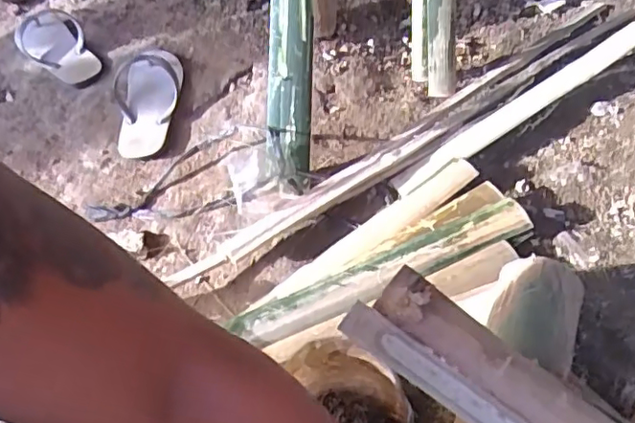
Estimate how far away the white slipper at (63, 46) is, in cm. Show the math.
Opposite edges: (22, 18), (101, 71)
True size parallel to the image plane ≈ 17.4 cm
Size in pixels = √((101 − 22)² + (71 − 18)²) = 95 px
Focal length ≈ 590 px
Depth = focal length × true size ÷ size in pixels = 590 × 17.4 ÷ 95 = 108.1 cm
